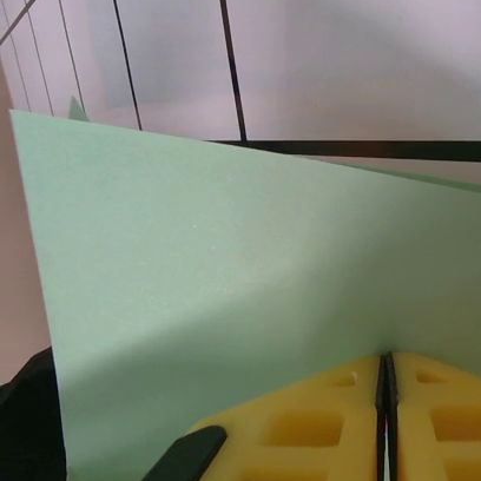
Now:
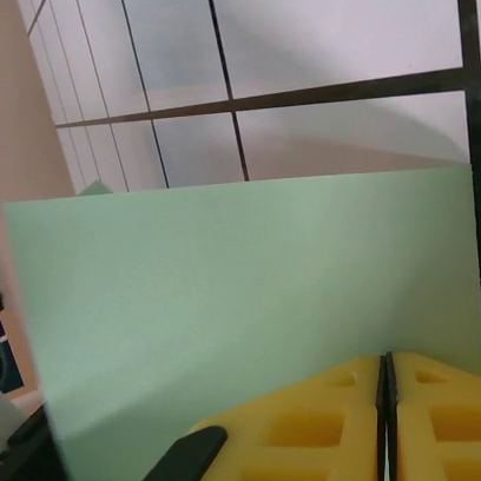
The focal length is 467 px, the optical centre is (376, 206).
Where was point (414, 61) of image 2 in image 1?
[466, 130]
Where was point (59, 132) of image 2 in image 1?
hidden
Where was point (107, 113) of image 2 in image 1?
hidden
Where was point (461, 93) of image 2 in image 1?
out of view
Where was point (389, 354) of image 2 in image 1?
on the gripper
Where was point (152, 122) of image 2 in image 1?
hidden
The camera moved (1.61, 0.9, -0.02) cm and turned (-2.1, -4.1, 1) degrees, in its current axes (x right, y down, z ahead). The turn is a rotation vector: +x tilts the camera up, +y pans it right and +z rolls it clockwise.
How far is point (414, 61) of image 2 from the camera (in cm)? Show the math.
Same point in image 1: (466, 130)
Lens distortion: small
With the camera's turn undone = (466, 130) rotated by (2.1, 4.1, -1) degrees = (500, 109)
Parallax in x = 500 − 414 = 86 px
Pixels from centre = 500 − 376 = 124 px
Depth = (focal length × move right − pixels from centre × move ahead) ÷ parallax = (467 × 1.61 − 124 × (-0.02)) ÷ 86 = (751.87 − (-2.48)) ÷ 86 = 754.35 ÷ 86 = 8.8 cm
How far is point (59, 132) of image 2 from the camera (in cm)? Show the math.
Same point in image 1: hidden, so can't triangulate
Estimated depth ≈ 52.8 cm
